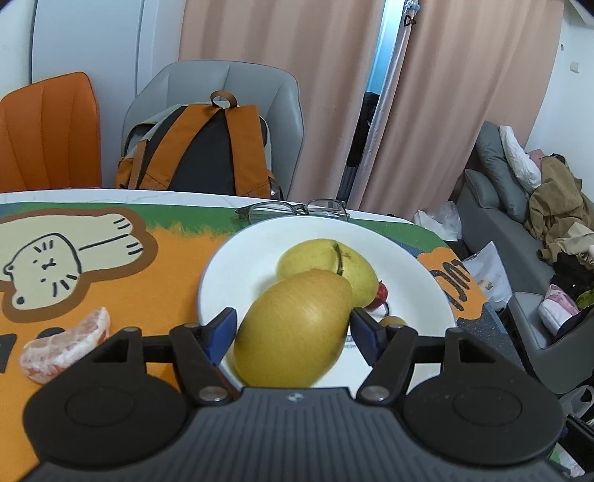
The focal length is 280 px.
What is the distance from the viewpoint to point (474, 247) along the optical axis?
1.49 meters

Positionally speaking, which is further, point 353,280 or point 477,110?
point 477,110

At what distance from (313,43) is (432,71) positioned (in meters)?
0.65

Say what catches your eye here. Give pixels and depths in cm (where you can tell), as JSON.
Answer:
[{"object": "small brown longan", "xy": [394, 321]}, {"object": "orange backpack", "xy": [201, 156], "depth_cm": 51.7}, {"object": "peeled orange segment", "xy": [67, 343], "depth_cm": 13.5}, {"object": "white plate", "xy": [238, 260], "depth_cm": 22.0}, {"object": "small red fruit", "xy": [381, 295]}, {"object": "yellow pear", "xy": [293, 328], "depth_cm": 11.9}]

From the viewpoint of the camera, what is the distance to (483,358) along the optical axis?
7.0 centimetres

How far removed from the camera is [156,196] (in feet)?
1.07

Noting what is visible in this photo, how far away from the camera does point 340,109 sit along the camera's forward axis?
1277mm

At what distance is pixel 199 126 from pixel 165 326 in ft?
1.58

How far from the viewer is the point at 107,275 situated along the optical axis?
21.5cm

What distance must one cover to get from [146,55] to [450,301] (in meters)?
0.99

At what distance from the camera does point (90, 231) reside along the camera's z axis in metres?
0.25

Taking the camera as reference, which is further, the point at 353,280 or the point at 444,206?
the point at 444,206

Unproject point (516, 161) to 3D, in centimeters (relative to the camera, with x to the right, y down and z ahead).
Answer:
(146.6, -56.5, 132.1)

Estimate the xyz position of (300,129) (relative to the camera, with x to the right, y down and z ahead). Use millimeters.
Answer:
(13, -264, 580)

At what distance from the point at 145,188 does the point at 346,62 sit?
1.15 m

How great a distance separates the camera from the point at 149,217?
291mm

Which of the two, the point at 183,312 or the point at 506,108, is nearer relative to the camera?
the point at 183,312

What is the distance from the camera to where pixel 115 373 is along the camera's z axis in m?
0.06
